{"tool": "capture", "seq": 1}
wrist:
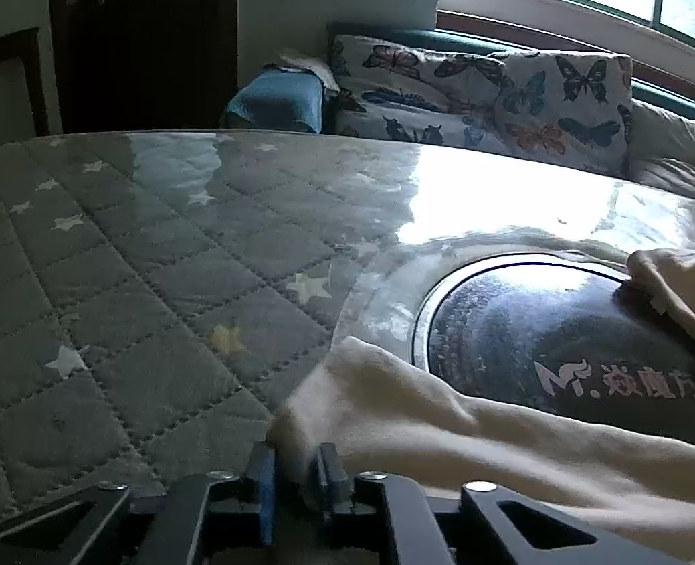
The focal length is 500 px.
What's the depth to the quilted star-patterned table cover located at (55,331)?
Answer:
220 millimeters.
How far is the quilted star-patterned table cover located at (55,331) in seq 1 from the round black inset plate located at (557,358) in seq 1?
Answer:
262 millimeters.
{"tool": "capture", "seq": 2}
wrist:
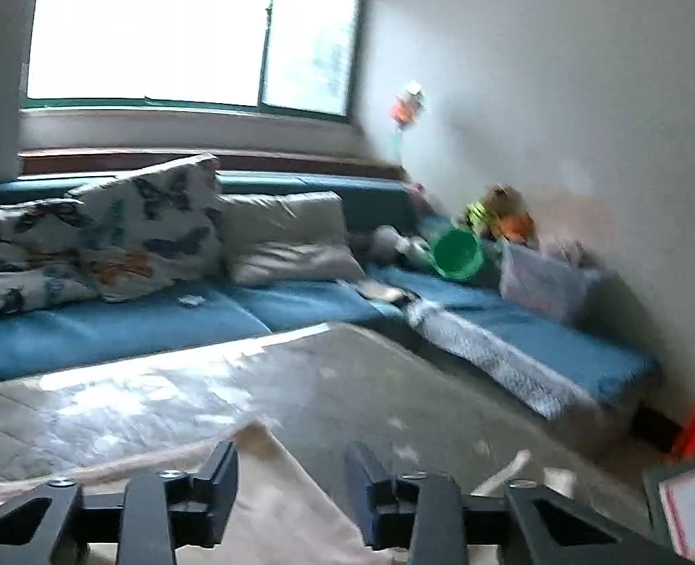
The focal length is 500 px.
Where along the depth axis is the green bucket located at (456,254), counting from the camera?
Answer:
2179 millimeters.
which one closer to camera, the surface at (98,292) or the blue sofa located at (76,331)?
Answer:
The blue sofa located at (76,331).
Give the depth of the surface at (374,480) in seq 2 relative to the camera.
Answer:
103 millimeters.
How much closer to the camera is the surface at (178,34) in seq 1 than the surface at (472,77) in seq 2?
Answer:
380 millimeters.
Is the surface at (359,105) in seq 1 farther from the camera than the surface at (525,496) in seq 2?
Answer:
Yes.
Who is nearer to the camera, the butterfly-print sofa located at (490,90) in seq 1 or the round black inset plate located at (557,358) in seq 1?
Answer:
The round black inset plate.
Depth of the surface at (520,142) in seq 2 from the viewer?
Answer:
2119 millimeters.
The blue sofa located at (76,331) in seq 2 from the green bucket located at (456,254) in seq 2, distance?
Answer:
1582 millimeters.
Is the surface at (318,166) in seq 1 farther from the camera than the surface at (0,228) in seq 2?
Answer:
No.
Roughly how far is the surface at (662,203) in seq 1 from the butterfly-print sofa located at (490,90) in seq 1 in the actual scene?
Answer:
1264 millimeters.
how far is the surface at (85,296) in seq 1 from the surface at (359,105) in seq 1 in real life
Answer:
1433 millimeters.
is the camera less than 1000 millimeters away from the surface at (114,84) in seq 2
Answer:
No.
